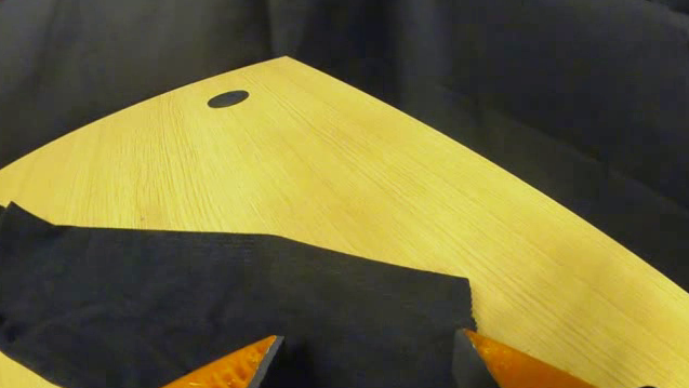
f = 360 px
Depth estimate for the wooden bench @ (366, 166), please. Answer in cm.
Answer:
About 26.2 cm from the camera.
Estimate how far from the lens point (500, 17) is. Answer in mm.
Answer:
About 525 mm from the camera.
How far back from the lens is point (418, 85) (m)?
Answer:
It's 0.750 m away.
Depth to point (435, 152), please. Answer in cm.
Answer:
It's about 27.4 cm away.
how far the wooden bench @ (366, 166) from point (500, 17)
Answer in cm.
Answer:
The distance is about 50.1 cm.
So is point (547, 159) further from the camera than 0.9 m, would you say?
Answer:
Nope
